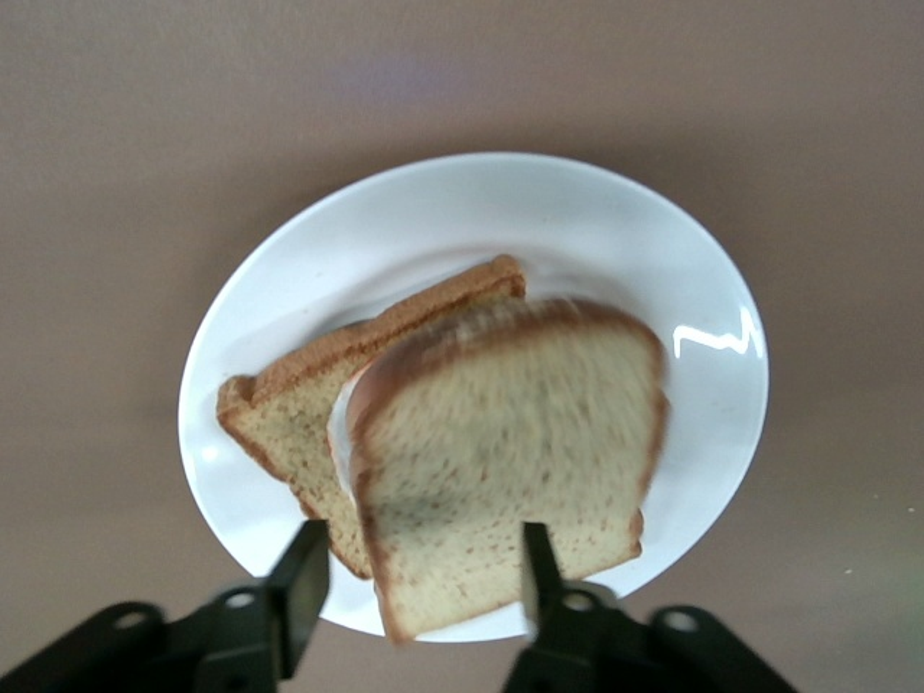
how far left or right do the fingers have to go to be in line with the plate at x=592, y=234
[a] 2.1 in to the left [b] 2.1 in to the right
b
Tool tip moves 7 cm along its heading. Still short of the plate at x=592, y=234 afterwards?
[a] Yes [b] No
b
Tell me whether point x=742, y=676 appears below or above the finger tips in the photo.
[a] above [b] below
b
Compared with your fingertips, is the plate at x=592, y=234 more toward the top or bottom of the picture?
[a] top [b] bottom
a
